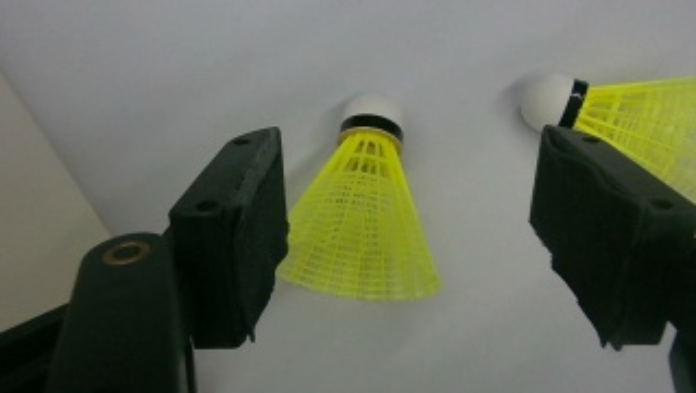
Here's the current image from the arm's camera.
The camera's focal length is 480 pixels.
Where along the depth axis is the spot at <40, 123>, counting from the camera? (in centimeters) 20.1 centimeters.
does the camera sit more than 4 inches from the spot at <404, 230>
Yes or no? Yes.
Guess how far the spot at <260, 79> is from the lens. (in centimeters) 21.1 centimeters.
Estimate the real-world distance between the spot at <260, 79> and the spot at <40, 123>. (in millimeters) 91 millimeters.
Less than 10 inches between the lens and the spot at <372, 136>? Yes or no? Yes.
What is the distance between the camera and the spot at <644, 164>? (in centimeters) 18.1 centimeters.
